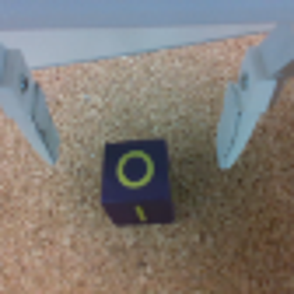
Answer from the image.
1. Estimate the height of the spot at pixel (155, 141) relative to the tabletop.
About 3.4 cm.
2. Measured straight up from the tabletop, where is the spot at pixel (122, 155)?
About 3.4 cm.
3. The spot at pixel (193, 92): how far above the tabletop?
About 0.0 cm.
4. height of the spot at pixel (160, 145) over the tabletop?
About 3.4 cm.
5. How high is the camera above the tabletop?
About 19.8 cm.
